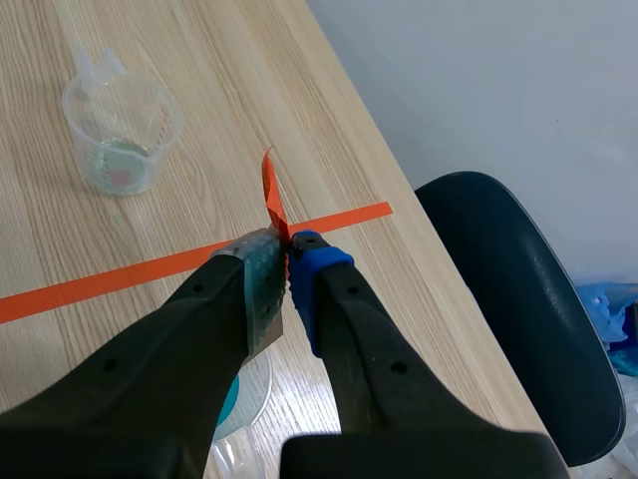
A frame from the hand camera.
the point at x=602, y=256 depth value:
148 centimeters.
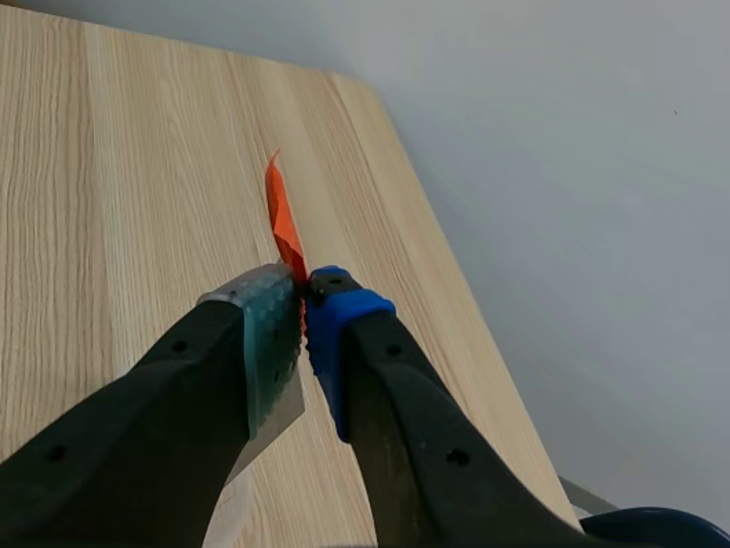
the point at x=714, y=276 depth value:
85 centimeters.
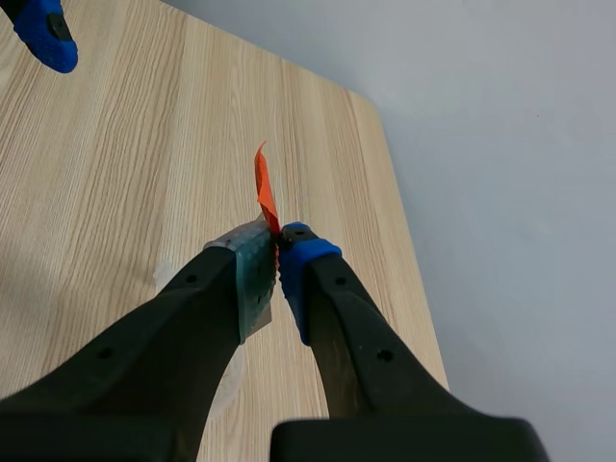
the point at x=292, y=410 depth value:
38 centimeters.
